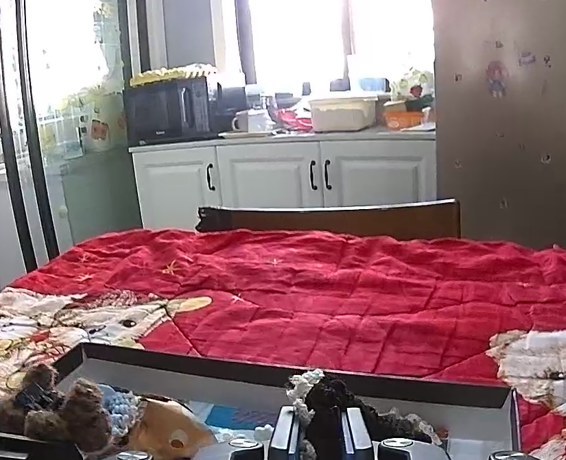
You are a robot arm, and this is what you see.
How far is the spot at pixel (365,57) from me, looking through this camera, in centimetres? About 217.1 cm from the camera.
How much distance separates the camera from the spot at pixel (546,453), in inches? 10.0 in or so.
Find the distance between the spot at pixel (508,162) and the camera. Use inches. Roughly 51.7 in.
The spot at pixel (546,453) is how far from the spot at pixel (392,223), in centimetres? It comes to 60.2 cm.
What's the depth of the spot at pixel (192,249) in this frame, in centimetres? It's 69.3 cm away.
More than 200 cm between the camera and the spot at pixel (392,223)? no
